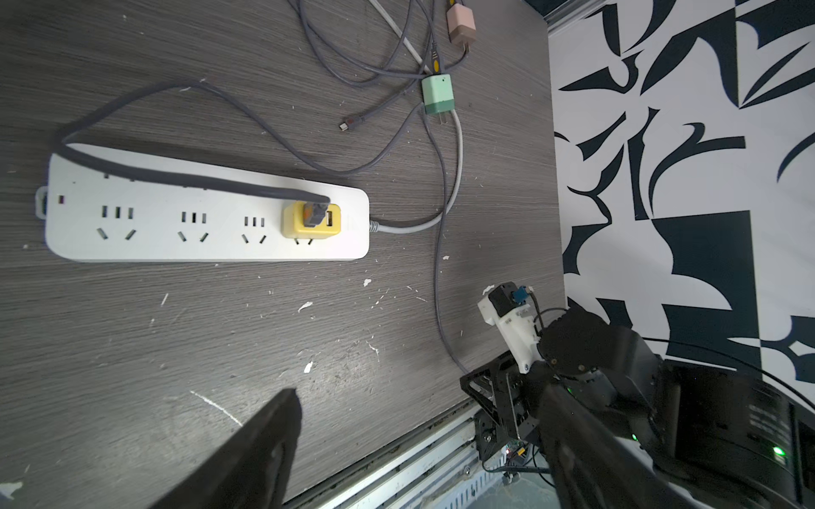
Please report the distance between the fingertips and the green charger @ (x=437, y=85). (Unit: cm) 40.2 centimeters
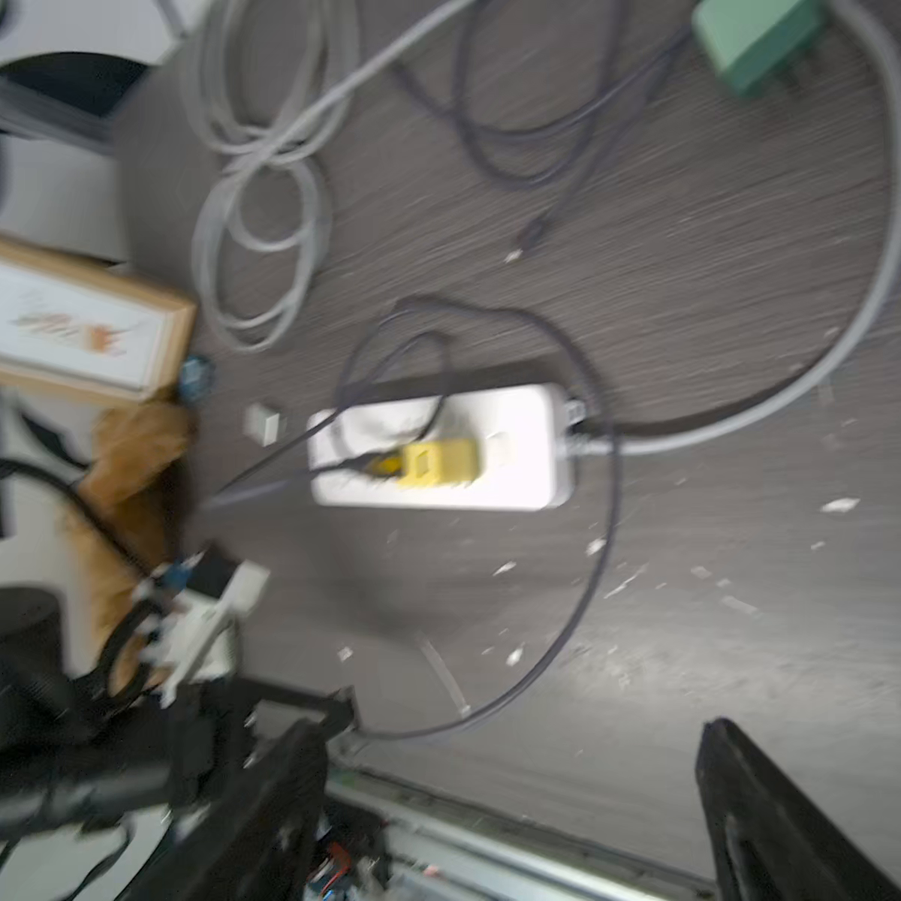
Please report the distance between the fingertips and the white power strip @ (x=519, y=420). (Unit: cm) 23.5 centimeters
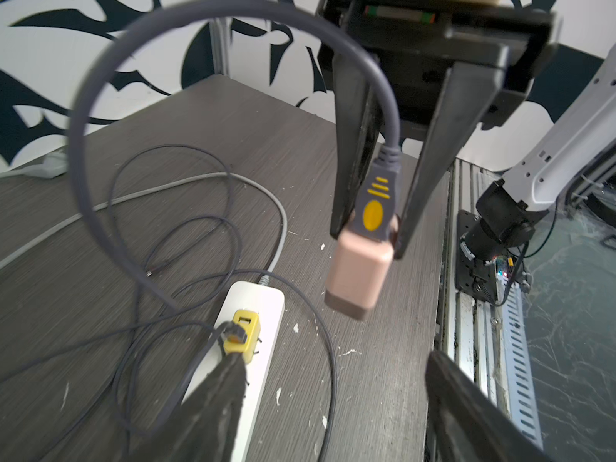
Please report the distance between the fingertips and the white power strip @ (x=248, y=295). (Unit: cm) 26.6 centimeters
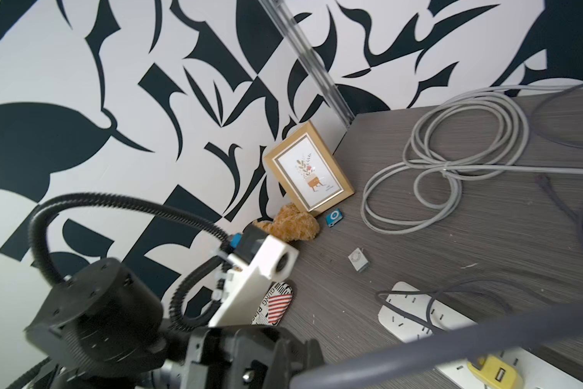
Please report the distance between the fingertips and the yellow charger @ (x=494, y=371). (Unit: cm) 28.0 centimeters
